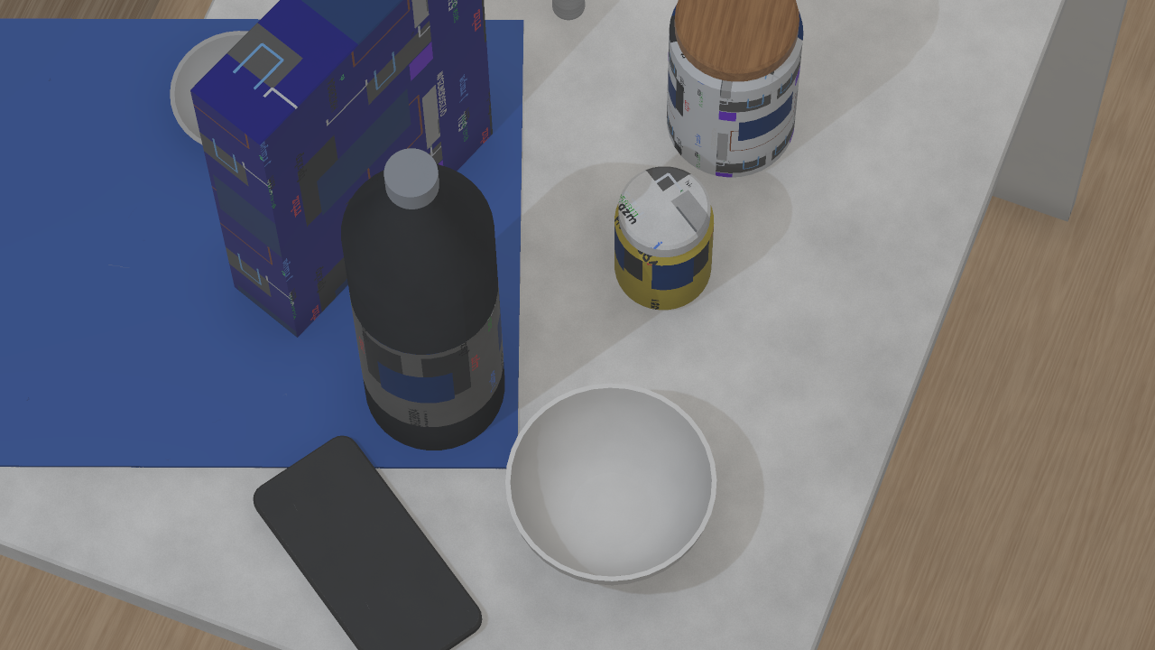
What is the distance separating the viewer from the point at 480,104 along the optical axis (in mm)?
2439

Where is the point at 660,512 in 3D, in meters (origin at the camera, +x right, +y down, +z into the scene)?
(0.051, 0.116, 2.389)

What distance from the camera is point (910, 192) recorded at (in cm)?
247.8

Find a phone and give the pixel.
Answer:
(365, 552)

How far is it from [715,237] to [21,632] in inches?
43.05

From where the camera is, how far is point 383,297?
2.20 meters

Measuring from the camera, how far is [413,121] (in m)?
2.36

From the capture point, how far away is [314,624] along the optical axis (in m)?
2.37

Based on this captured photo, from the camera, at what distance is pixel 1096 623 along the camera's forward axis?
10.953 feet

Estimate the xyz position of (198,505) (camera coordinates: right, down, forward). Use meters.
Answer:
(-0.235, 0.112, 2.399)

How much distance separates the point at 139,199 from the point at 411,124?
0.22 m

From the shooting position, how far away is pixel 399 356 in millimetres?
2274

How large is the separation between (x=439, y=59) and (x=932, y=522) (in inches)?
45.96

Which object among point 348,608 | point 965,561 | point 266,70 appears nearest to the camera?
point 266,70

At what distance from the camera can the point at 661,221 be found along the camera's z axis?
2367 millimetres

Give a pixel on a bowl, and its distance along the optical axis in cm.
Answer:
(611, 483), 239.8 cm

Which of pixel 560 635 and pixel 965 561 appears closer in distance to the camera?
pixel 560 635

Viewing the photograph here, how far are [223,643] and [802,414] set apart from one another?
1.04 m

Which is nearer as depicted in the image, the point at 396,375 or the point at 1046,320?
the point at 396,375
